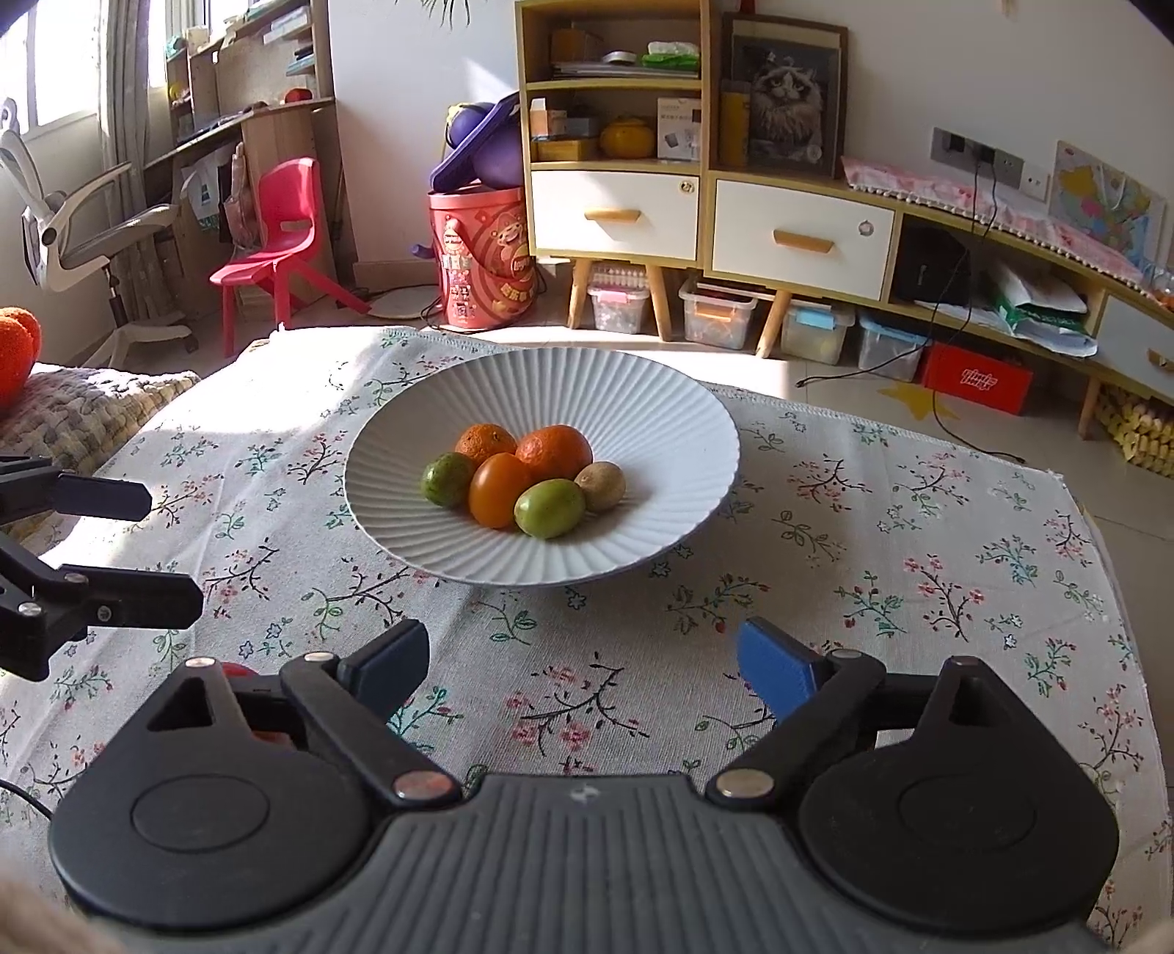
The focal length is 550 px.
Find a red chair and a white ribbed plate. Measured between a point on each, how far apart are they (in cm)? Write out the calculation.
Red chair: pixel (283, 235), depth: about 127.3 cm
White ribbed plate: pixel (661, 412), depth: about 32.0 cm
Offset in the image plane: about 115.6 cm
Depth offset = 127.3 - 32.0 = 95.3 cm
Distance = sqrt(offset in the image plane^2 + depth offset^2) = sqrt(115.6^2 + 95.3^2) = 149.8 cm
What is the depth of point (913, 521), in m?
0.291
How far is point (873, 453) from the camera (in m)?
0.343
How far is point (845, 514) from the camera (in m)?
0.298
